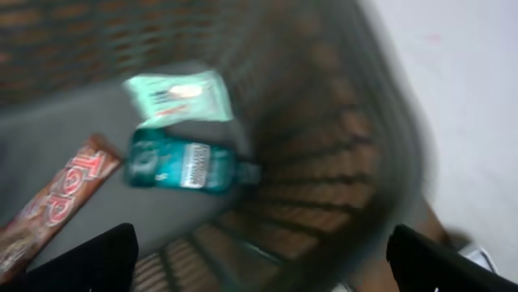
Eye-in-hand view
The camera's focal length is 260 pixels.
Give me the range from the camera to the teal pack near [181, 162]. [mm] It's roughly 337 mm from the lens.
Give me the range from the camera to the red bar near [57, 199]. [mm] It's roughly 296 mm from the lens.
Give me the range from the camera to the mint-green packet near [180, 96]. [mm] It's roughly 366 mm from the lens.
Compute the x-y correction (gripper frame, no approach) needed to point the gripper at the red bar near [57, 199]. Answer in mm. To center the red bar near [57, 199] on the tool axis, the gripper moves 232 mm to the left and 112 mm down.
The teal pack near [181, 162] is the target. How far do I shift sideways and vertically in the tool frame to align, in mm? Aligning the claw with the teal pack near [181, 162] in the gripper's own frame takes 101 mm to the left and 94 mm down.
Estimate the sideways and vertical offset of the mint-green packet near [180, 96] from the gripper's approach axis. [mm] Shift 112 mm to the left and 26 mm down.
